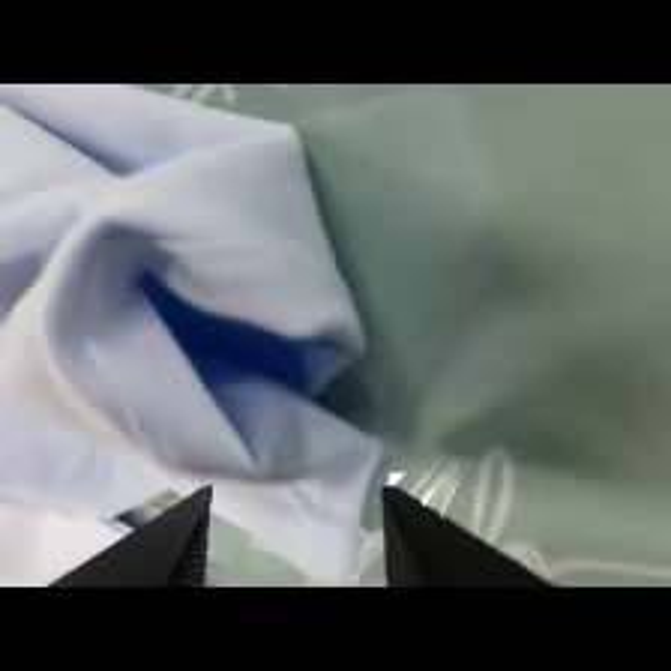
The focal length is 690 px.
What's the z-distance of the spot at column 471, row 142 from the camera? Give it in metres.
0.132 m
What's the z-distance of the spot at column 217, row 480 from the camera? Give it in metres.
0.193 m
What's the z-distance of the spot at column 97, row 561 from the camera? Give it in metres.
0.140 m
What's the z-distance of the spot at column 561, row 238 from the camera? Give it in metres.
0.130 m
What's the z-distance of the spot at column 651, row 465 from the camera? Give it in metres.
0.141 m
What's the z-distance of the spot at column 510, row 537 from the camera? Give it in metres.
0.172 m
